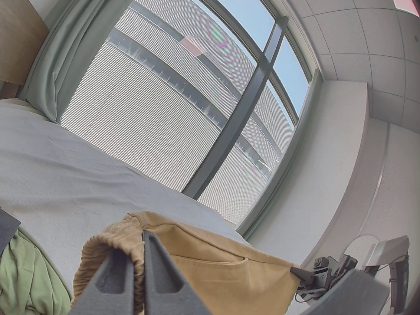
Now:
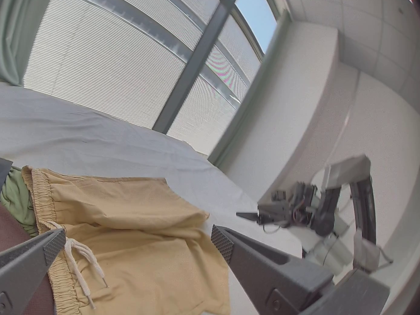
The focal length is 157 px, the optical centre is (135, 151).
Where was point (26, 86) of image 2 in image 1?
[62, 125]
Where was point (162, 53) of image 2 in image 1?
[196, 116]
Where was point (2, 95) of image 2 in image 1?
[34, 129]
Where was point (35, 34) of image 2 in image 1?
[81, 78]
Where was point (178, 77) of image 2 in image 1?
[213, 143]
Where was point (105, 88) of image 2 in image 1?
[140, 146]
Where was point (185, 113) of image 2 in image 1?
[218, 182]
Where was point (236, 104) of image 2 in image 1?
[269, 175]
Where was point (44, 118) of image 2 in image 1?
[73, 167]
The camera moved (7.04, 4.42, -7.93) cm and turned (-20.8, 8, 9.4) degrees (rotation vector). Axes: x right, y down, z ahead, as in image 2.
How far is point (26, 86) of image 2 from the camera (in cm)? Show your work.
Match in image 1: (62, 125)
Lens distortion: too large to triangulate
Depth ~ 90.5 cm
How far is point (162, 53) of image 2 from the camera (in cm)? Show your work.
Match in image 1: (196, 116)
Lens distortion: too large to triangulate
Depth ~ 125.0 cm
